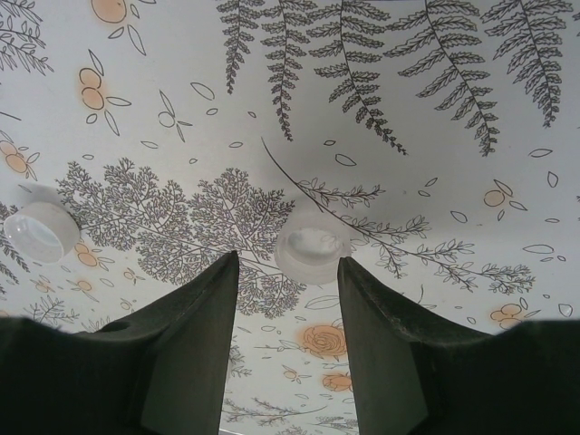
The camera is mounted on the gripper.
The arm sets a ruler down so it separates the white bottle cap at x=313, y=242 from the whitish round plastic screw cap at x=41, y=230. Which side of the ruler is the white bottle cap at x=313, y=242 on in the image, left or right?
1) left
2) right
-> 2
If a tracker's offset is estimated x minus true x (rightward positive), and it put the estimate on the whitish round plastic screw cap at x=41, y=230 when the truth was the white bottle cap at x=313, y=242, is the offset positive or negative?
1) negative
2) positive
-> 1
